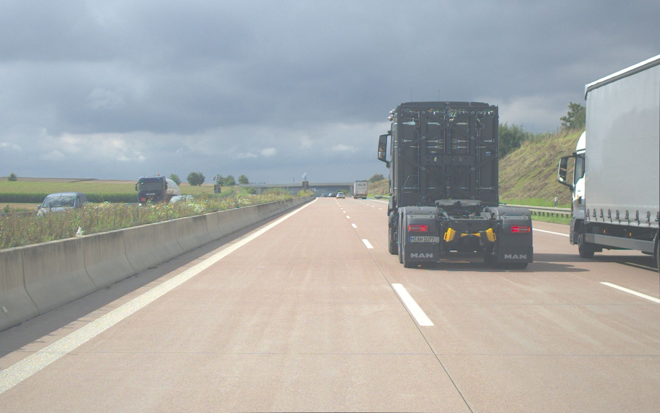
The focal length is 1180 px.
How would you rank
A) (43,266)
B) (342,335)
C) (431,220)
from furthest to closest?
(431,220), (43,266), (342,335)

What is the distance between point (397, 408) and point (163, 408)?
165cm

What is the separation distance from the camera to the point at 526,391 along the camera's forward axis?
356 inches

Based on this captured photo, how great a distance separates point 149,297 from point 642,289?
7699mm

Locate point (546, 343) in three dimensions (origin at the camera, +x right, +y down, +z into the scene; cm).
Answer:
(218, 140, 1177)

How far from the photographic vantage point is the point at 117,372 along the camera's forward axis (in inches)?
388

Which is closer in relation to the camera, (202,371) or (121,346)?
(202,371)

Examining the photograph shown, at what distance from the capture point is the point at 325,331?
41.8 ft

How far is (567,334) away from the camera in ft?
41.9

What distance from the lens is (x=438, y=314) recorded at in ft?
48.1

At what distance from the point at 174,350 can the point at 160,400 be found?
2.72 meters

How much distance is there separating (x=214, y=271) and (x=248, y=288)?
372cm

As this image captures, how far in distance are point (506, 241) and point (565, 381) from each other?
38.7 feet

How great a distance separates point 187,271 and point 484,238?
549 centimetres

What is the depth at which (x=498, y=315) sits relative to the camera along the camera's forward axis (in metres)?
14.7

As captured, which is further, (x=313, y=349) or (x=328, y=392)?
(x=313, y=349)

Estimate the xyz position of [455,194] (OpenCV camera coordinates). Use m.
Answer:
(2.79, -0.17, 25.70)

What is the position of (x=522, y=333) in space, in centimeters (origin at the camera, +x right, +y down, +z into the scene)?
(212, 142, 1279)

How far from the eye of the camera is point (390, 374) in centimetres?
984

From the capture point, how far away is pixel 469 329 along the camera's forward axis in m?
13.2

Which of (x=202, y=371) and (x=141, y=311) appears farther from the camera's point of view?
(x=141, y=311)

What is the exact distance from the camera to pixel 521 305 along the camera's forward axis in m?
15.9

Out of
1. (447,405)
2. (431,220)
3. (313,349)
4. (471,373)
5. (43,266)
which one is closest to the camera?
(447,405)
